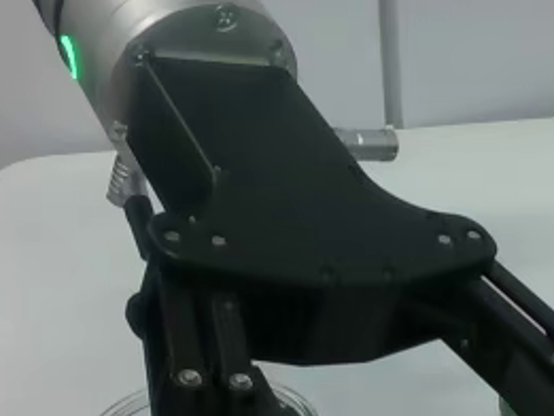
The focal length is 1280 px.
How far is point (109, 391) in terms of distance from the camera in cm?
52.3

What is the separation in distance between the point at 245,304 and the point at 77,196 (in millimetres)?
401

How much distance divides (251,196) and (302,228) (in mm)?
17

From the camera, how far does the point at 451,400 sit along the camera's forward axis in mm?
489

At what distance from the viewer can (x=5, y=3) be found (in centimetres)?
72.2

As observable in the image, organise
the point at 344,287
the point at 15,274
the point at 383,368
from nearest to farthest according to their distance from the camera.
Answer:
the point at 344,287, the point at 383,368, the point at 15,274

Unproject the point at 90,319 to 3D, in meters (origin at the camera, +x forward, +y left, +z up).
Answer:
(0.577, 0.082, -0.050)

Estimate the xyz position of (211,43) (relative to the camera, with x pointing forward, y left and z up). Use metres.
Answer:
(0.386, 0.019, 0.049)

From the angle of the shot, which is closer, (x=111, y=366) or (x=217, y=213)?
(x=217, y=213)

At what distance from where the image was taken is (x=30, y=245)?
65.4 cm

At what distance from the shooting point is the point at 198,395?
29.1cm

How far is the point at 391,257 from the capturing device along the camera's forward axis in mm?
323

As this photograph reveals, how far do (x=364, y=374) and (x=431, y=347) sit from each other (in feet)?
0.107

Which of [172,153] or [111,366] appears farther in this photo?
[111,366]

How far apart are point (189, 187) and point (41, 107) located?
0.421 meters

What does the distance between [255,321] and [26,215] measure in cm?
39.2

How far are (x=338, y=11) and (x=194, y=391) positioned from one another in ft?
1.491

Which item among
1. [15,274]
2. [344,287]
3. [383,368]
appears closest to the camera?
[344,287]

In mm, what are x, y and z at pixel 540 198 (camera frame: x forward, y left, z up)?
(643, -133, 5)

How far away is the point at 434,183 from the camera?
672mm

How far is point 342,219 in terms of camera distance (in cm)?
33.2

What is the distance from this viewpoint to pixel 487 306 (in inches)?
12.94

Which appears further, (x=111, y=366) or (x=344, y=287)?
(x=111, y=366)
